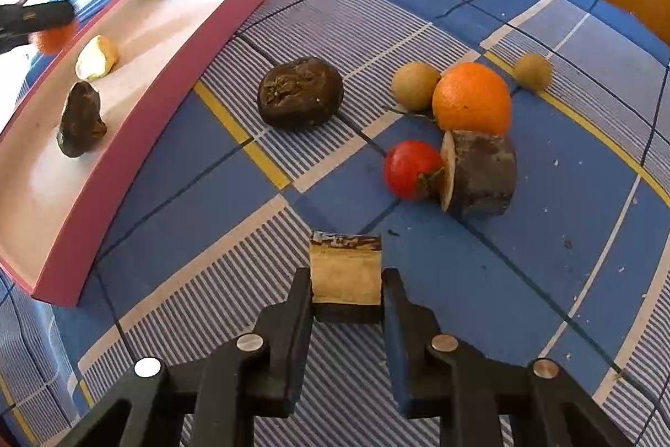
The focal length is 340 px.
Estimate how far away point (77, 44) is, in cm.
23.7
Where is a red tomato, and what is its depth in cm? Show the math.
Location: (409, 164)
Opposite edges: (397, 196), (423, 142)
Size in pixels = sqrt((423 - 397)**2 + (196 - 142)**2) = 60 px
Physical size ~ 2.6 cm
Distance = focal length * physical size / size in pixels = 340 * 2.6 / 60 = 14.7 cm
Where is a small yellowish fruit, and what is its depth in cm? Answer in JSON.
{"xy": [415, 80], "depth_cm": 16.4}
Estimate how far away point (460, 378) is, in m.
0.064
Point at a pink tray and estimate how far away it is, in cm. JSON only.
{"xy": [60, 194], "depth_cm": 16.7}
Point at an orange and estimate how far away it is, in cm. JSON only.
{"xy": [470, 97], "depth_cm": 14.1}
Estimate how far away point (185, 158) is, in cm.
17.2
